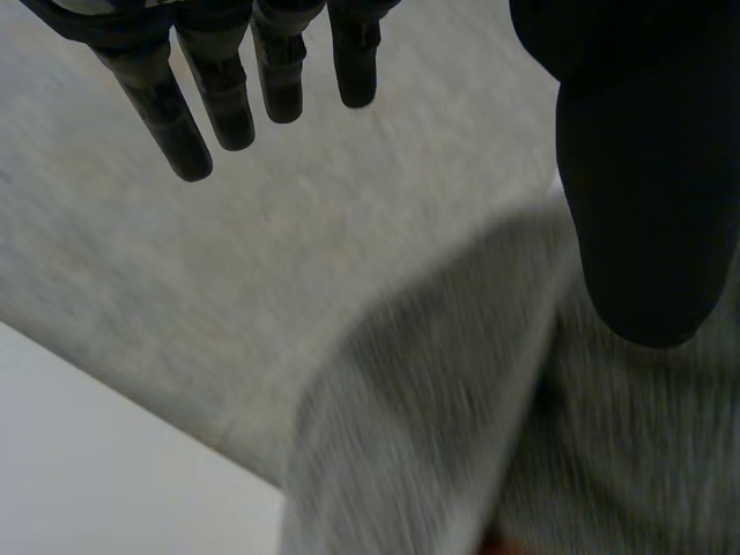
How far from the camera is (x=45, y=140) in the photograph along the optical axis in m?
0.453

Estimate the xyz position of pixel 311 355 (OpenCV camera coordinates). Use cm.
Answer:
(-6.8, 8.5, 52.2)

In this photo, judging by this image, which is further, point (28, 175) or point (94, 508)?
point (28, 175)

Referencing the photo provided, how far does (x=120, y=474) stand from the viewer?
0.369 metres

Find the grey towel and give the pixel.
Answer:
(463, 405)

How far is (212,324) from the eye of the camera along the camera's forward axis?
49.9 cm

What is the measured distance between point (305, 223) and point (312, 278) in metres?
0.061

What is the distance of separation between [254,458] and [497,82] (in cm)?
51.9

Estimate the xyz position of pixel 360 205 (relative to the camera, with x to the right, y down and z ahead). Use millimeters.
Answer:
(-12, -86, 512)

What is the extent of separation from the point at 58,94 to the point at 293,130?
23.4 centimetres

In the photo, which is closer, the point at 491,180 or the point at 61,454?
the point at 61,454

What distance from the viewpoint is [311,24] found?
0.483 meters

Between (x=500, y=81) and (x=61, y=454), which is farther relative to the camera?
(x=500, y=81)

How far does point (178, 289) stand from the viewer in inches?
19.28

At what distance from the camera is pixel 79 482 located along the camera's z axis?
361 millimetres

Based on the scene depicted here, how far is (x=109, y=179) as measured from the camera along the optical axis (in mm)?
467

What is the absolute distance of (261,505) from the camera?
46.1cm

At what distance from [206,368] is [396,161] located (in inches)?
12.38
